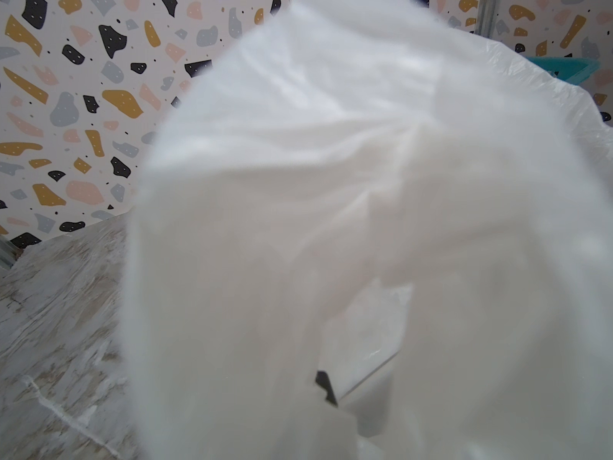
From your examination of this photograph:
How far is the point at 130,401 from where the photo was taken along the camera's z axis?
0.27m

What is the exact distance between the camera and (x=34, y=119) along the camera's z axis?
0.49 metres

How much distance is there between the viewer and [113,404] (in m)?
0.27

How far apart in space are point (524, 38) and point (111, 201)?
1005 millimetres

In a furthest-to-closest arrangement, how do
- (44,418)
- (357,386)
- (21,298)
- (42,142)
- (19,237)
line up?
1. (19,237)
2. (42,142)
3. (21,298)
4. (44,418)
5. (357,386)

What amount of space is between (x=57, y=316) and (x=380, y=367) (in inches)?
18.57

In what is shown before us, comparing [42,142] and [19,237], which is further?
[19,237]

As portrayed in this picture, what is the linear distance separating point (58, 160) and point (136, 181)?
130mm

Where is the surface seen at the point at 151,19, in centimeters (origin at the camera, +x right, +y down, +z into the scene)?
(-27.0, -34.3, 47.5)

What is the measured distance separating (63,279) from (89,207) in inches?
7.72

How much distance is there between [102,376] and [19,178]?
0.47m

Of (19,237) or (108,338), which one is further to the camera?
(19,237)

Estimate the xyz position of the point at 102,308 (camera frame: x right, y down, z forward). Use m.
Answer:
(-0.299, 0.109, 0.384)

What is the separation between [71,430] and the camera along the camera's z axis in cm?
26.3

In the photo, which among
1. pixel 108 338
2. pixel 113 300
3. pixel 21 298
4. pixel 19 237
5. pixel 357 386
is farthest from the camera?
pixel 19 237

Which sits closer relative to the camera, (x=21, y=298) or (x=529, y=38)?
(x=21, y=298)

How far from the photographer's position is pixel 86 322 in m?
0.37

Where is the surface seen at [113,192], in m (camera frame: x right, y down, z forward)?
(-0.431, -0.078, 0.595)

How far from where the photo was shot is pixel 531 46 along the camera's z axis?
0.58 metres

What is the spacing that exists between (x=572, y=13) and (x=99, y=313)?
0.99 metres

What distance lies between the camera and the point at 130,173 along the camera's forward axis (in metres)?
0.59

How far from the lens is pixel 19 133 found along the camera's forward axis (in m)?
0.50

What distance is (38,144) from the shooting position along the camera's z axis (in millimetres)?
511
